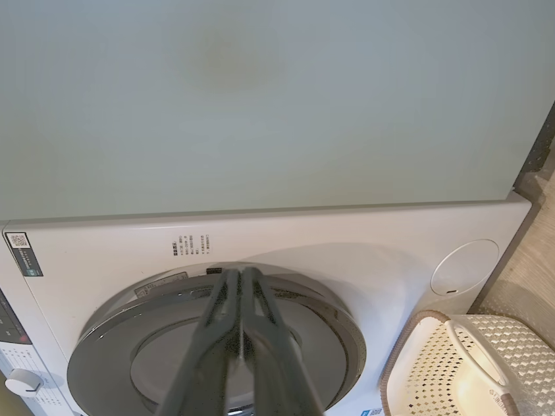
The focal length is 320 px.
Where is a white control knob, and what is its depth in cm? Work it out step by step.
Position in the image: (24, 382)
Endpoints: (10, 374), (37, 392)
Apparent size = sqrt((37 - 10)^2 + (392 - 374)^2) = 32 px
Actual size ≈ 5.2 cm
Distance = focal length * actual size / apparent size = 320 * 5.2 / 32 = 52.0 cm
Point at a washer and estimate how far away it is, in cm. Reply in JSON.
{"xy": [79, 291], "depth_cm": 41.4}
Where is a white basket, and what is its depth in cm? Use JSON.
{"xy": [486, 400], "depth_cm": 54.6}
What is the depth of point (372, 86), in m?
0.318
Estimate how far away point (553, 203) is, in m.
0.432
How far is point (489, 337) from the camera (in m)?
0.432
